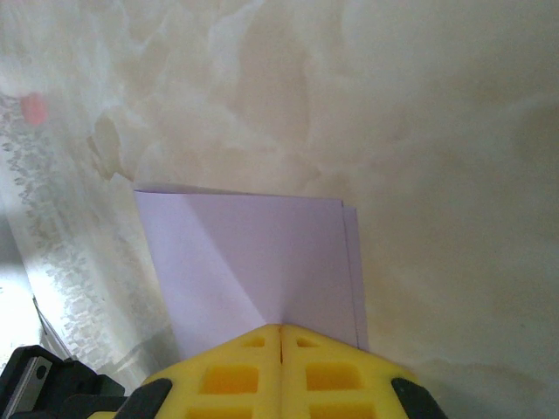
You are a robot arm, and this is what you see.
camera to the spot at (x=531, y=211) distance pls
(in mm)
It's roughly 45 mm from the lens.
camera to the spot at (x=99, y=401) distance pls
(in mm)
It's roughly 146 mm from the lens.
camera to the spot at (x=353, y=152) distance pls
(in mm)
It's roughly 61 mm from the lens.
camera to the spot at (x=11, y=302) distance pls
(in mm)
It's roughly 605 mm from the lens.
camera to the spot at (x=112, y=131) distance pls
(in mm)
It's roughly 137 mm from the lens.
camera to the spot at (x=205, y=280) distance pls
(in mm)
It's roughly 116 mm from the lens.
